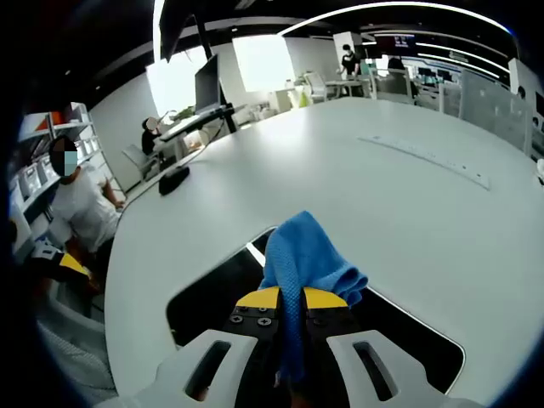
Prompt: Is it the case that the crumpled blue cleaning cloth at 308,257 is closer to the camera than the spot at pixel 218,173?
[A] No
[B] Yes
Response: [B] Yes

